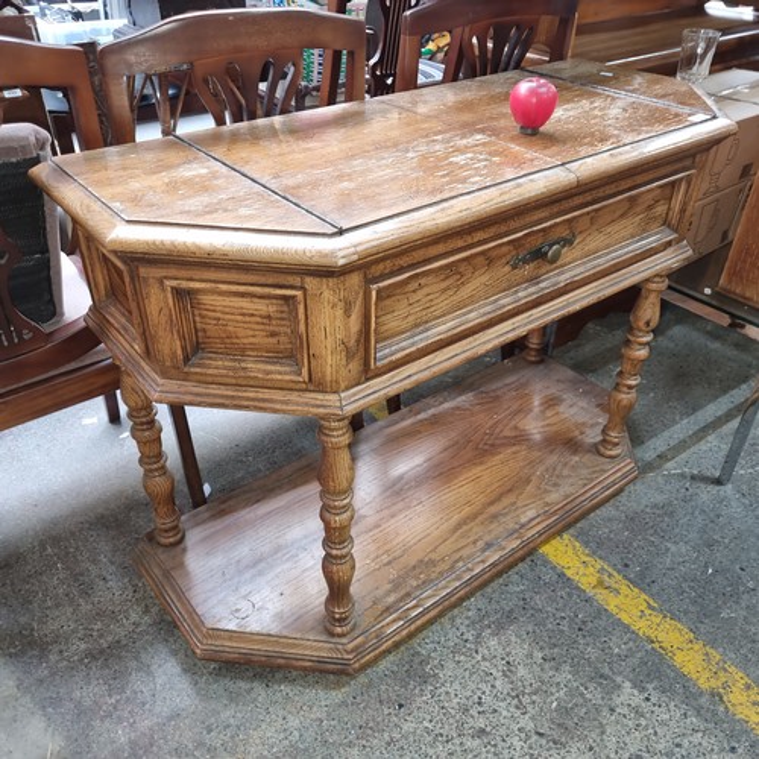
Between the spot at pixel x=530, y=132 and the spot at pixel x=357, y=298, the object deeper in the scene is the spot at pixel x=530, y=132.
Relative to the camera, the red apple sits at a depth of 1.7 m.
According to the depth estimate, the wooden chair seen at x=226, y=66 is 1.8 m from the camera.
